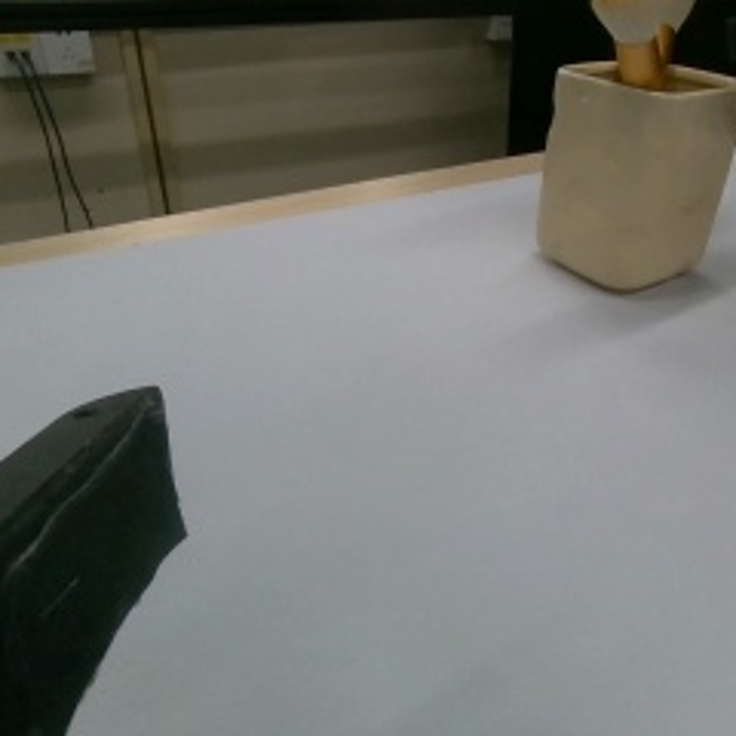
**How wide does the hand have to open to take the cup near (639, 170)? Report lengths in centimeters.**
9.7 cm

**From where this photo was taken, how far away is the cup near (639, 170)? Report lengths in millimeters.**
332 mm

